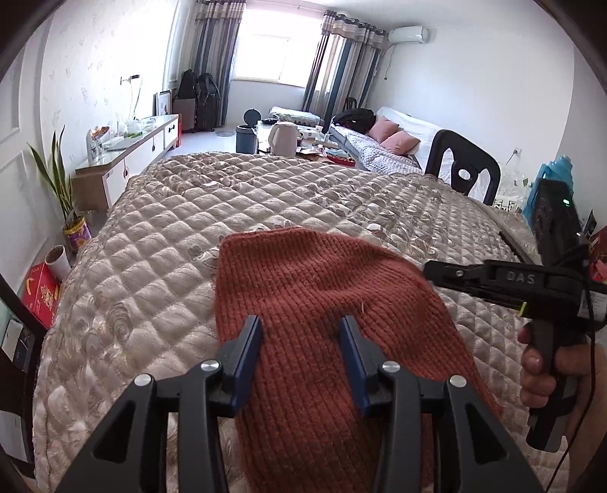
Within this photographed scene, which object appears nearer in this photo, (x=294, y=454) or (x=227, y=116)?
(x=294, y=454)

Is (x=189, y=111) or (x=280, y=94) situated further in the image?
(x=280, y=94)

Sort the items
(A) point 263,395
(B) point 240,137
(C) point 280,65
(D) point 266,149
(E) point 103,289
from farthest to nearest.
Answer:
(C) point 280,65
(B) point 240,137
(D) point 266,149
(E) point 103,289
(A) point 263,395

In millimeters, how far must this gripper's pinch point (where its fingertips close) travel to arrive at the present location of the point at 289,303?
12

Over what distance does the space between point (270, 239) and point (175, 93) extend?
392.0cm

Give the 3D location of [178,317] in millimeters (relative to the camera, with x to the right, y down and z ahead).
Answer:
(-87, 40, 147)

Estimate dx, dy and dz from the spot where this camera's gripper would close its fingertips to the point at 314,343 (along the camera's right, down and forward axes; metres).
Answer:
(0.008, 0.008, -0.016)

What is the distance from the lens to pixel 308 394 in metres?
0.095

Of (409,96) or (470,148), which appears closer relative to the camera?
(470,148)

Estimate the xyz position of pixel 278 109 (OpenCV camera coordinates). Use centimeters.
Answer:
(-34.9, -249.1, 322.5)

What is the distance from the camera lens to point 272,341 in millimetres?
114

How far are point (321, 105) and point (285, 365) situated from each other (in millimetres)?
4375

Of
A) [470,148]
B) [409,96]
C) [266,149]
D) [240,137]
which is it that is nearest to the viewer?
[470,148]

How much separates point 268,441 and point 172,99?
3.975 m

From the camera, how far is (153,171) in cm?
29.9

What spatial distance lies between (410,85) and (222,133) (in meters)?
2.984

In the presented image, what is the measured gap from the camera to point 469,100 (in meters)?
1.623

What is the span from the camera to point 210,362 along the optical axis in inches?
3.08

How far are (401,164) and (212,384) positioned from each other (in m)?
2.390

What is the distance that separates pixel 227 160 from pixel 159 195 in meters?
0.156

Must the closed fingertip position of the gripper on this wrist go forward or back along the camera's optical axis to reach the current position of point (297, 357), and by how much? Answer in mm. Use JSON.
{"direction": "back", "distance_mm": 22}

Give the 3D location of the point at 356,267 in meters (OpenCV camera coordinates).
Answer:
(0.043, 0.005, 0.172)

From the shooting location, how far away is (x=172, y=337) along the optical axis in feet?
0.444

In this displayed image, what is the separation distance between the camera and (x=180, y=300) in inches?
6.22

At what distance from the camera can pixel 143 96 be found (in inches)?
63.07

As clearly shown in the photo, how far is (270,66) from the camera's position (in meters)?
2.896

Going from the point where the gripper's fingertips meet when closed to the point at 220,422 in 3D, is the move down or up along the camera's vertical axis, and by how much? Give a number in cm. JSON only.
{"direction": "down", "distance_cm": 5.8}
